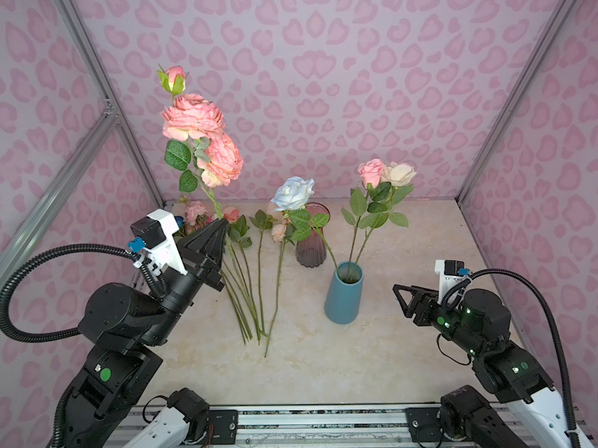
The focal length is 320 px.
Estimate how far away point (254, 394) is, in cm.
80.4
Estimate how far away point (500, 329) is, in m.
0.518
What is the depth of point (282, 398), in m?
0.800
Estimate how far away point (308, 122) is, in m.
1.017
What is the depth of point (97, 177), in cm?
90.4
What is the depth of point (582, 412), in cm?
76.1
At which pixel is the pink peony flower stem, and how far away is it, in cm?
(194, 209), 104.6 cm
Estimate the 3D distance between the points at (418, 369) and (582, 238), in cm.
51.3
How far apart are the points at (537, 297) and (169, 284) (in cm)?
63.6
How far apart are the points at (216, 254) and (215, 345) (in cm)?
49.1
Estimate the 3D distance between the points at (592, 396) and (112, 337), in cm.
101.1
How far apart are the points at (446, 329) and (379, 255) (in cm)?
48.0
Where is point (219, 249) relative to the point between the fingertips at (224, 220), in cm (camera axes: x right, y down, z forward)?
-0.6, 4.7, -1.0
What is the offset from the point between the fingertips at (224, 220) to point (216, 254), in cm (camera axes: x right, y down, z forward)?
-1.1, 5.4, -0.9
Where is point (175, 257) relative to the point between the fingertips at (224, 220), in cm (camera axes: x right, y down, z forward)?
-4.8, 5.2, -8.3
